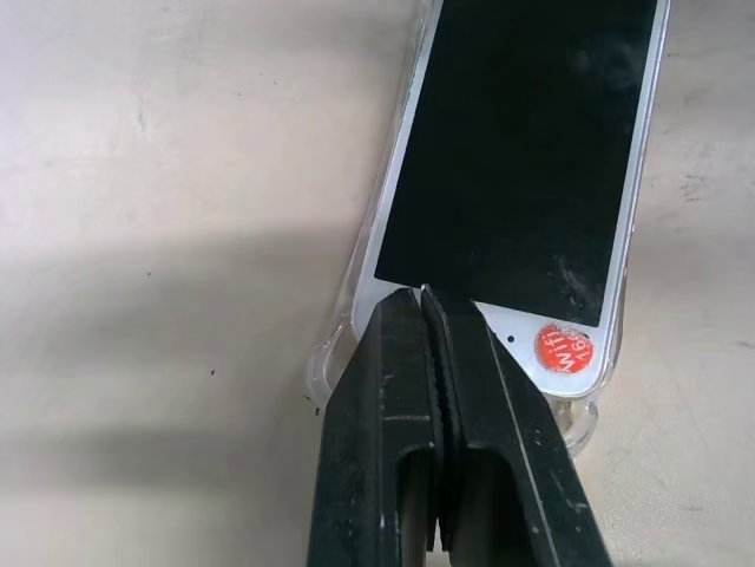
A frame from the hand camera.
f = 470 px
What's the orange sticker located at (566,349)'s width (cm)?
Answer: Probably around 1.1 centimeters.
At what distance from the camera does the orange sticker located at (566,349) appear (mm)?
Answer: Around 95 millimeters.
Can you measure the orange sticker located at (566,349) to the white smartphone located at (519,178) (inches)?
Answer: Close to 1.5 inches.
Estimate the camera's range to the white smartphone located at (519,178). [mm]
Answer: The white smartphone located at (519,178) sits about 103 millimeters away.
